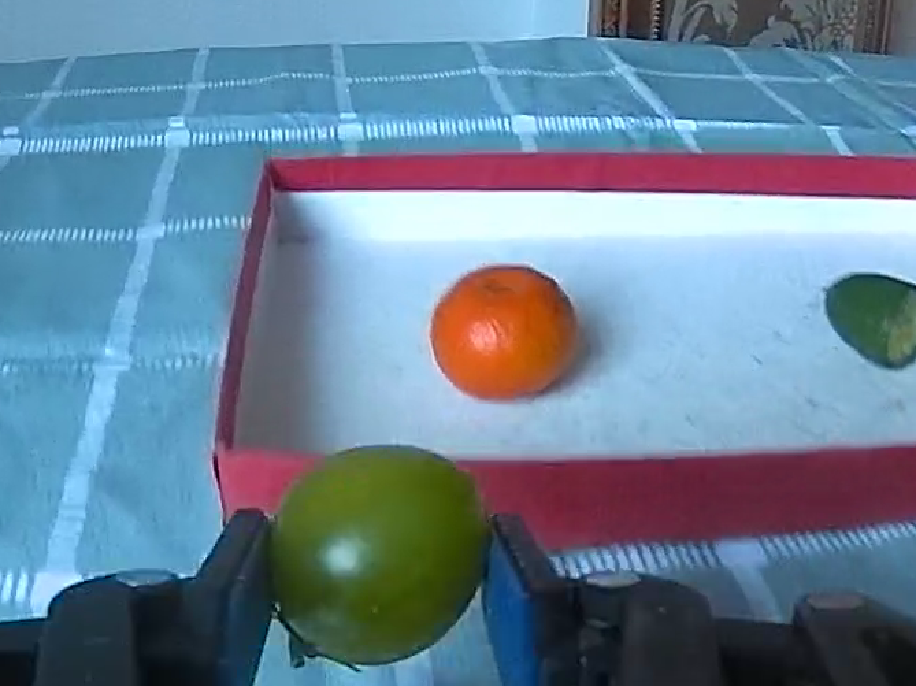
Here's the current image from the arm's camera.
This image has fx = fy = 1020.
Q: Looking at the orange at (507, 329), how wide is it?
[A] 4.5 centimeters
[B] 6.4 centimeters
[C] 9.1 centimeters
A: A
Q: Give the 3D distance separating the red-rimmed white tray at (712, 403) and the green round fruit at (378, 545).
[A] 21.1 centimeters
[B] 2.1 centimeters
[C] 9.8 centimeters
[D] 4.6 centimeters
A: A
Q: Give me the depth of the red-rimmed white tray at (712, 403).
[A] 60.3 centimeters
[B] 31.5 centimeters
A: B
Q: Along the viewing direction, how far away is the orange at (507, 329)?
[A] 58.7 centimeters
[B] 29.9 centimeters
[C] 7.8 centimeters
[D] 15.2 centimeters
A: B
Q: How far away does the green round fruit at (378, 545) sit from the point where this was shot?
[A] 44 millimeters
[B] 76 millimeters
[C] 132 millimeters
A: C
